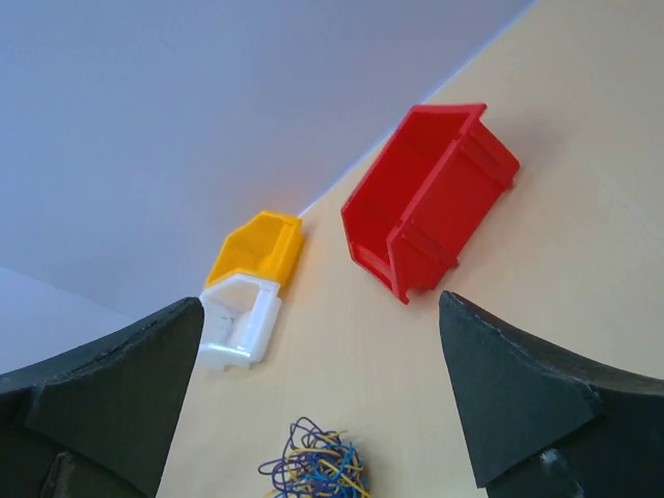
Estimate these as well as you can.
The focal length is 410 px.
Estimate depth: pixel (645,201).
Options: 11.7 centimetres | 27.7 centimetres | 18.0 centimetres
27.7 centimetres
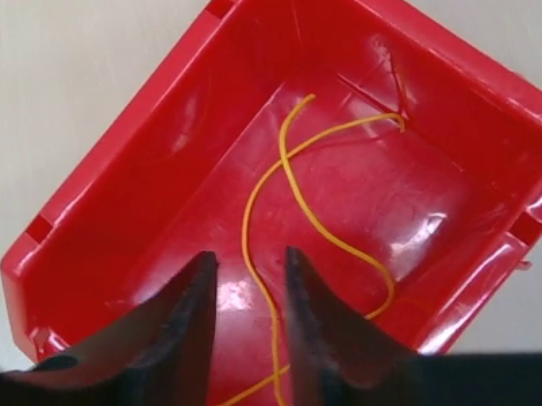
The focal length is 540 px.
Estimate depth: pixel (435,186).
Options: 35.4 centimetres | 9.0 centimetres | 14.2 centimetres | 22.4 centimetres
22.4 centimetres
